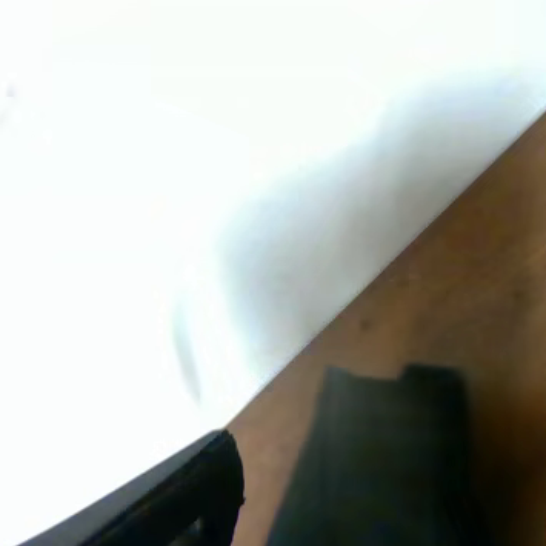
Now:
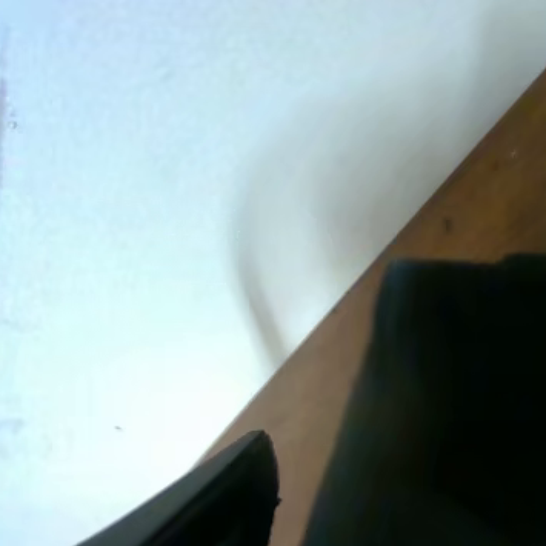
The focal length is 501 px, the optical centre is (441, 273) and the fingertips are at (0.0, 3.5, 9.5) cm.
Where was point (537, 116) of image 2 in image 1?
[429, 252]
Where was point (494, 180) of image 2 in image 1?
[400, 294]
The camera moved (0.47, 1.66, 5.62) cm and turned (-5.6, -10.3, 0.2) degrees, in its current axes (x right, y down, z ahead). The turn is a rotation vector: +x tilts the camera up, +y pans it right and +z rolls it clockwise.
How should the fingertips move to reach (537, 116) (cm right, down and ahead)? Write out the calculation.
Same point in image 1: (429, 252)
Lens distortion: small
Without the rotation = (429, 252) rotated by (5.6, 10.3, -0.2) degrees = (520, 202)
Shift in y = 202 − 116 = 86 px
Pixels from centre = 202 − 273 = -71 px
Depth = (focal length × move down − pixels from centre × move ahead) / shift = (501 × 1.66 − (-71) × 5.62) / 86 = (831.66 − (-399.02)) / 86 = 1230.68 / 86 = 14.3 cm
Right of the camera = (x − centre x) × depth / focal length = (537 − 441) × 14.3 / 501 = 2.7 cm
Down from the camera = (y − centre y) × depth / focal length = (116 − 273) × 14.3 / 501 = -4.5 cm
From the fingertips = (right, down, depth) − fingertips = (2.7, -4.5, 14.3) − (0.0, 3.5, 9.5) = (2.7, -8.0, 4.8) cm
Would closing now pinch that exact spot? no
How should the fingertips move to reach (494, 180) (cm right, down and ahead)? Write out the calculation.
Same point in image 1: (400, 294)
Lens distortion: small
Without the rotation = (400, 294) rotated by (5.6, 10.3, -0.2) degrees = (490, 245)
Shift in y = 245 − 180 = 65 px
Pixels from centre = 245 − 273 = -28 px
Depth = (focal length × move down − pixels from centre × move ahead) / shift = (501 × 1.66 − (-28) × 5.62) / 65 = (831.66 − (-157.36)) / 65 = 989.02 / 65 = 15.2 cm
Right of the camera = (x − centre x) × depth / focal length = (494 − 441) × 15.2 / 501 = 1.6 cm
Down from the camera = (y − centre y) × depth / focal length = (180 − 273) × 15.2 / 501 = -2.8 cm
From the fingertips = (right, down, depth) − fingertips = (1.6, -2.8, 15.2) − (0.0, 3.5, 9.5) = (1.6, -6.3, 5.7) cm
Would closing now pinch that exact spot? no
